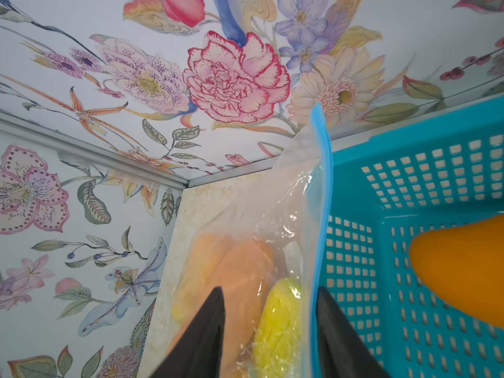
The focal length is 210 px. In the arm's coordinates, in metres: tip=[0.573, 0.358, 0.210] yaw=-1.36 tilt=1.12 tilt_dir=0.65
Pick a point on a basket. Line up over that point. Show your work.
Basket: at (491, 158)
Where the gripper would land: (389, 303)
Offset right in the picture ≈ 0.104 m
Offset up in the picture ≈ 0.084 m
Picture right, in the arm's axes = (cos(yaw), sin(yaw)) = (cos(-1.36), sin(-1.36)) = (0.209, -0.978)
Picture up, in the arm's axes = (-sin(yaw), cos(yaw)) = (0.978, 0.209)
Move = offset right × picture right + offset up × picture up = 0.104 × (0.209, -0.978) + 0.084 × (0.978, 0.209) = (0.104, -0.084) m
New position = tip + move = (0.573, 0.358) + (0.104, -0.084) = (0.677, 0.274) m
Length of the move = √(0.104² + (-0.084)²) = 0.134 m
Lined up before the move (within 0.02 m)? 0.134 ≥ 0.02, so no
